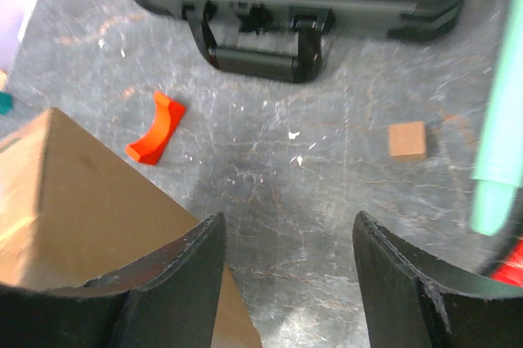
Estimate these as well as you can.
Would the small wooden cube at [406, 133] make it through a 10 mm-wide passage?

no

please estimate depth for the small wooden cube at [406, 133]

Depth: 25.4 cm.

